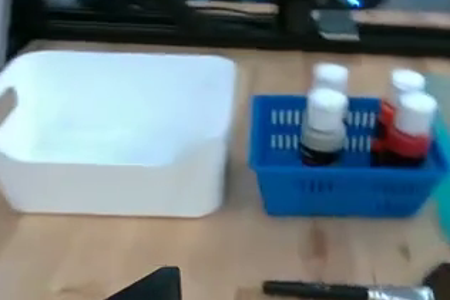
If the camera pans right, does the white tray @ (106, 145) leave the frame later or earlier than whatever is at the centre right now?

Earlier

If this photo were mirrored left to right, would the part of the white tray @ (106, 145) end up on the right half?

Yes

